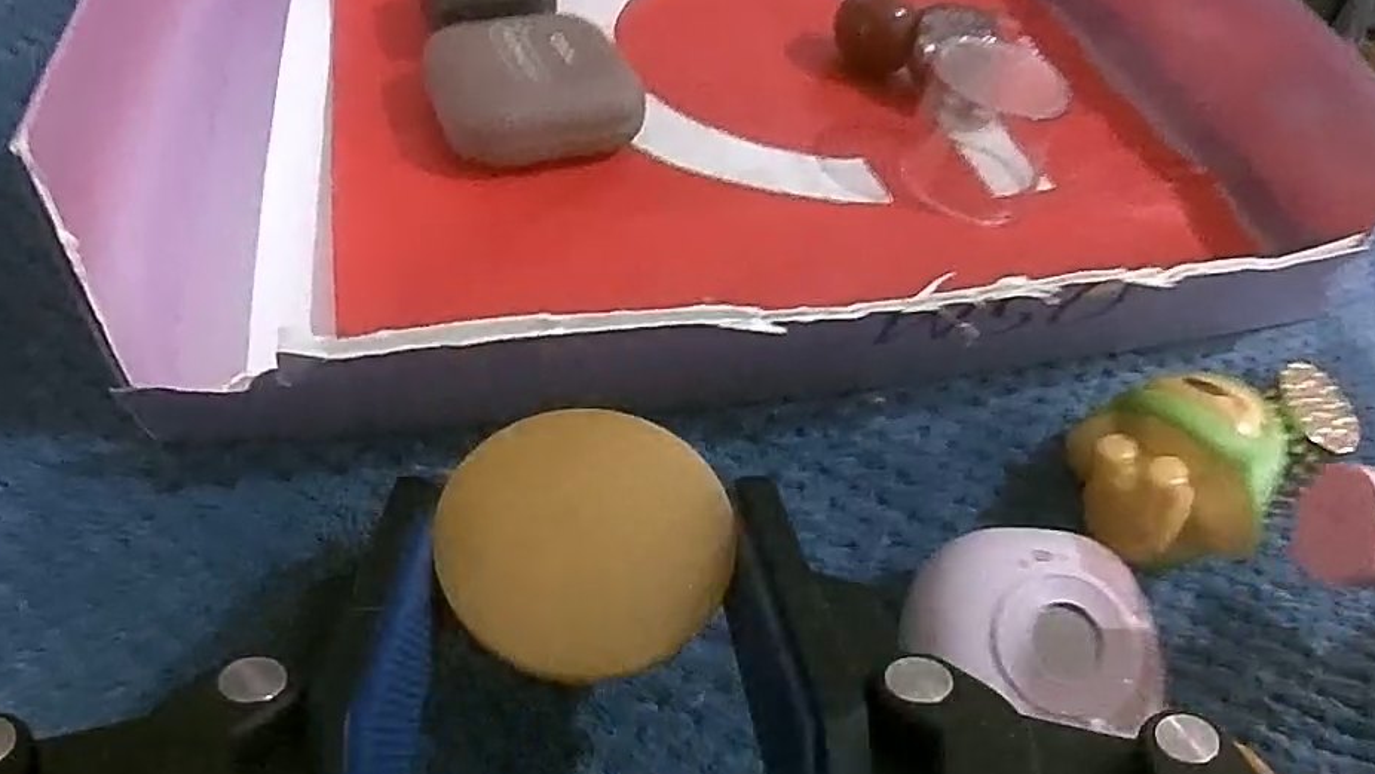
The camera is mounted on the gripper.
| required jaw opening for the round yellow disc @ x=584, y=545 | 3.8 cm |
